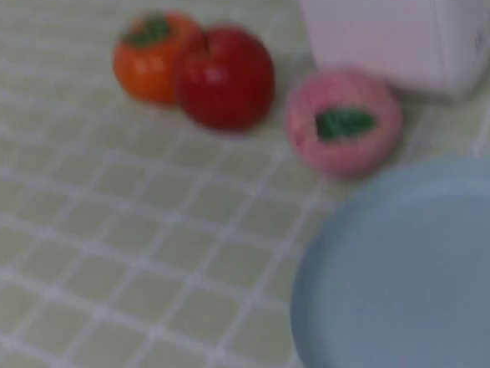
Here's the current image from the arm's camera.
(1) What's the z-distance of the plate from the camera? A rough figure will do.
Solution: 17 in
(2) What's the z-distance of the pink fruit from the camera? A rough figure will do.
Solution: 19 in
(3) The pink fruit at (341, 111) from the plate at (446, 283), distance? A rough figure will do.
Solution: 5 in
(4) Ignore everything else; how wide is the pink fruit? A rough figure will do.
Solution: 3 in
